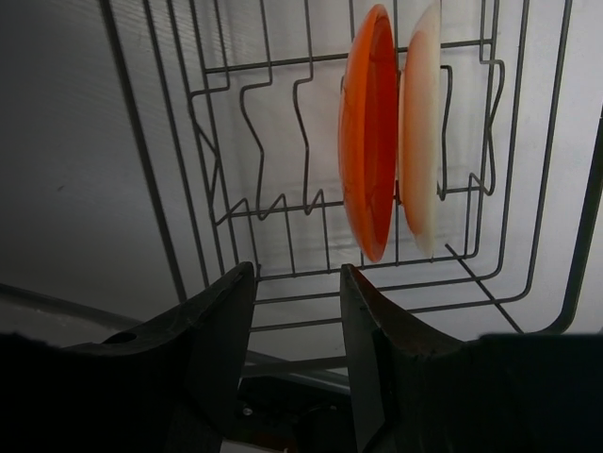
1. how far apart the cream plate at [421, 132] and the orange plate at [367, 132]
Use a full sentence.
The real-world distance between the cream plate at [421, 132] and the orange plate at [367, 132] is approximately 1.0 inches.
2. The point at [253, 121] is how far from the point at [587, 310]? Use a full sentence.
The estimated distance from the point at [253, 121] to the point at [587, 310] is 14.8 inches.
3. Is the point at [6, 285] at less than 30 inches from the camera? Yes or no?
yes
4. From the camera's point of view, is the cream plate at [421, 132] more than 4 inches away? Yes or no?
yes
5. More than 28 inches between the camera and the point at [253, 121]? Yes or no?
no
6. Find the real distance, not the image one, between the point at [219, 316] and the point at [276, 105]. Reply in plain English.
Straight-line distance, the point at [219, 316] to the point at [276, 105]: 8.8 inches.
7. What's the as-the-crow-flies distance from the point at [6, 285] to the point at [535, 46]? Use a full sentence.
The distance from the point at [6, 285] to the point at [535, 46] is 19.4 inches.
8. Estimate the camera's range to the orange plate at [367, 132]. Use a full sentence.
The camera's distance to the orange plate at [367, 132] comes out to 6.8 inches.
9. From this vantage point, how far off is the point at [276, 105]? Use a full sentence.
The camera sees the point at [276, 105] at a depth of 11.3 inches.
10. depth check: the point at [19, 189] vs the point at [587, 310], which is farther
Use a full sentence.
Between the point at [19, 189] and the point at [587, 310], the greater distance from the camera belongs to the point at [587, 310].
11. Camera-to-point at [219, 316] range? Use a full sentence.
The point at [219, 316] appears at a camera distance of 3.7 inches.
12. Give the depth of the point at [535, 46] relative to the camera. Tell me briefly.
The point at [535, 46] sits 11.0 inches from the camera.
